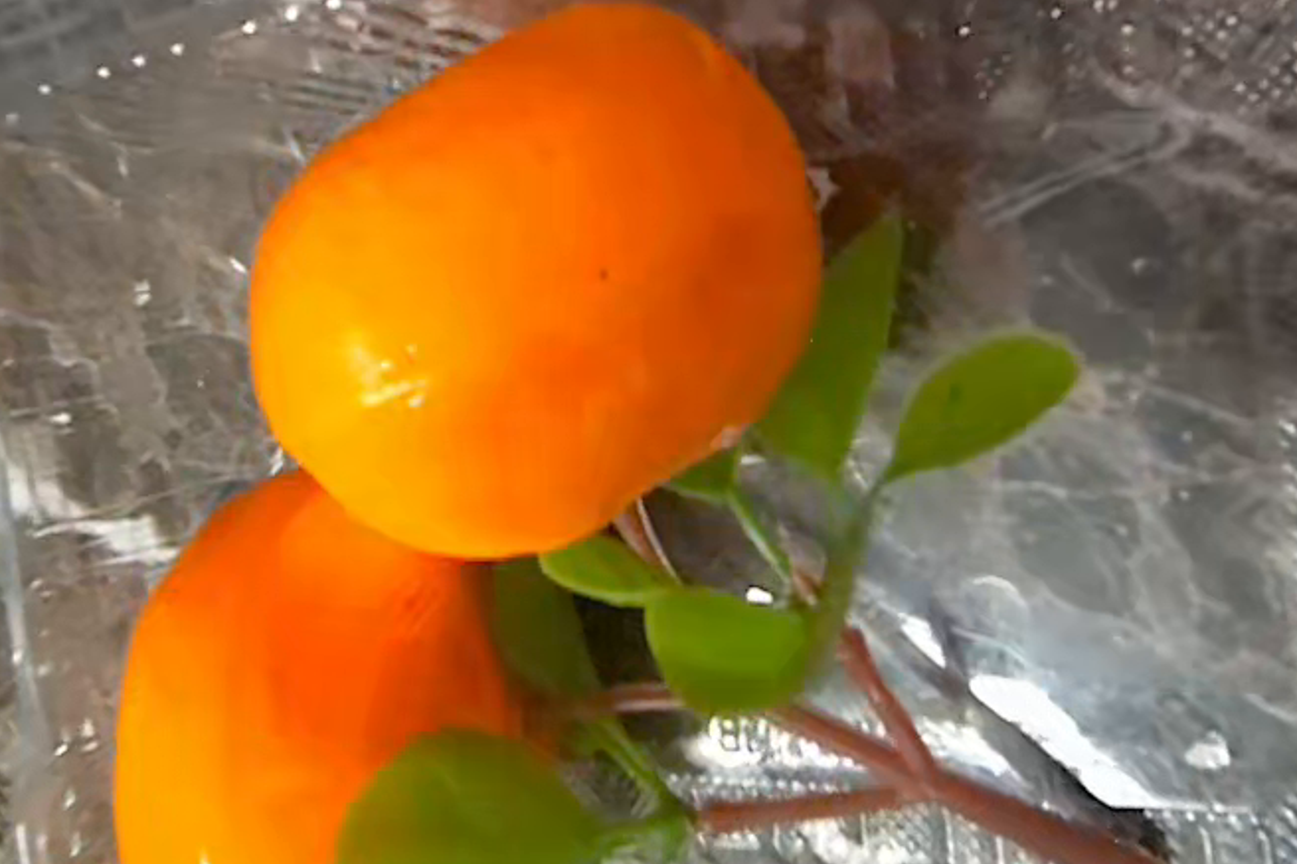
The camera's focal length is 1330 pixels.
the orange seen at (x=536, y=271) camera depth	11.8 cm.
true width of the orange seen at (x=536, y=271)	5.6 cm.
